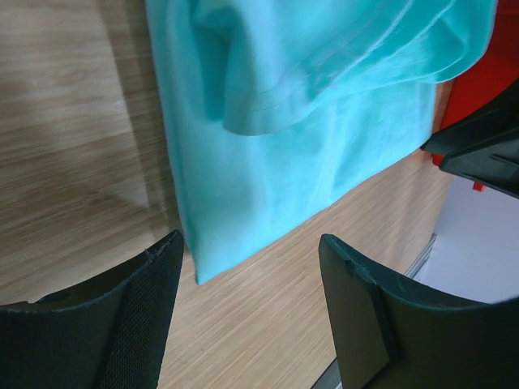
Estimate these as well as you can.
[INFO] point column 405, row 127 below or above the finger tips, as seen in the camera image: above
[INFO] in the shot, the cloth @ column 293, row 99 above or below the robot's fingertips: above
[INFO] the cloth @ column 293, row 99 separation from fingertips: 6cm
